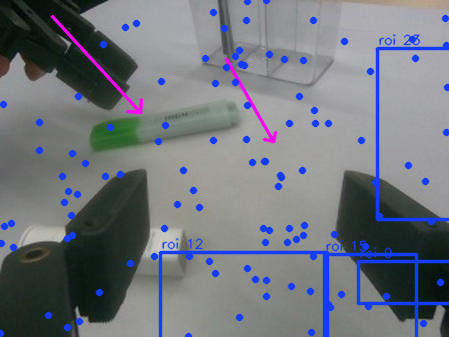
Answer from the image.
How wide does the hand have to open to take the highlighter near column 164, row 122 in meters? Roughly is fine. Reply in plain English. 0.02 metres
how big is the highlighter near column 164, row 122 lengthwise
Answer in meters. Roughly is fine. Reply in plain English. Approximately 0.12 metres.
